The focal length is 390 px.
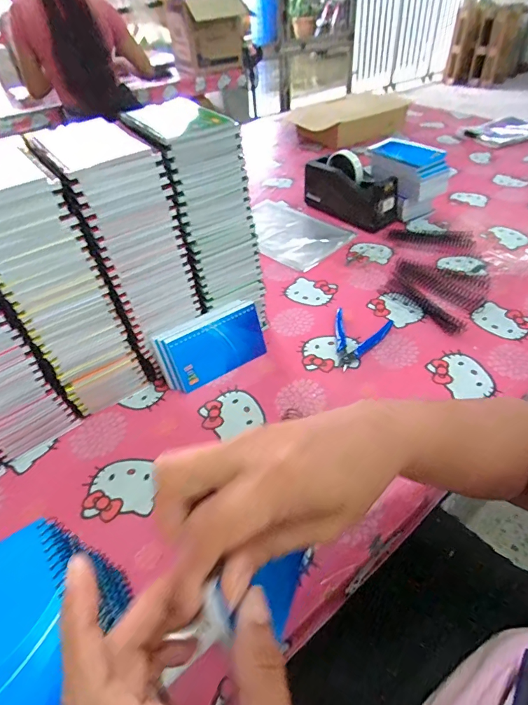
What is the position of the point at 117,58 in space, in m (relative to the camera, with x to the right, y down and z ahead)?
(-0.619, -1.244, 1.663)

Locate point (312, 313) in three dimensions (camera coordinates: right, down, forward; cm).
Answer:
(7.8, -6.2, 62.5)

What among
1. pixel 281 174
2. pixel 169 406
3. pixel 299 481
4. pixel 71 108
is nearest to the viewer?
pixel 299 481

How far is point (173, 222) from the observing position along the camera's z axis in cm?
42.5

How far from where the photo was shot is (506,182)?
0.926 m

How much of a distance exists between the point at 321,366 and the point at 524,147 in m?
1.008

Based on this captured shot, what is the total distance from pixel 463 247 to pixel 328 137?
2.069ft

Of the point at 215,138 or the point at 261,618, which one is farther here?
the point at 215,138

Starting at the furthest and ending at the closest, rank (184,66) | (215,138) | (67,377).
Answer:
(184,66) > (67,377) > (215,138)

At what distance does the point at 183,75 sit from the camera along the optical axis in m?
2.040

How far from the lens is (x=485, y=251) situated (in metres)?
0.719

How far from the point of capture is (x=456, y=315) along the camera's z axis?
0.589m

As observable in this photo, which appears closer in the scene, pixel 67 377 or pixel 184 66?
pixel 67 377

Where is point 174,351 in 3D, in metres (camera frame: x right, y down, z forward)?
(-0.113, -0.001, 0.495)

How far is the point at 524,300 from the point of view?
0.616 meters

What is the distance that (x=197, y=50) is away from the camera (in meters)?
1.958

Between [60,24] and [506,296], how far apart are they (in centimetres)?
172.5

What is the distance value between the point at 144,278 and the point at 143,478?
0.227m

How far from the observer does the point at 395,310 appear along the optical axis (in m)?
0.622

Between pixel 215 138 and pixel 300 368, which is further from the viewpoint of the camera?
pixel 300 368

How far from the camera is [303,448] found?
0.167m

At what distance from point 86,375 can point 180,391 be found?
11.7 centimetres

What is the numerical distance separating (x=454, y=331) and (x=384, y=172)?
1.246ft
